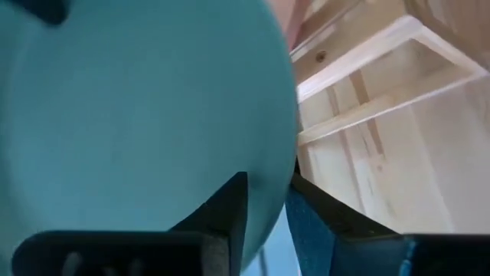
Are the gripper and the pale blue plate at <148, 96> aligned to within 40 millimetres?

Nope.

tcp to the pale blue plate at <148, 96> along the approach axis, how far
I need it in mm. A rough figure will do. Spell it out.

Thirty-six millimetres.

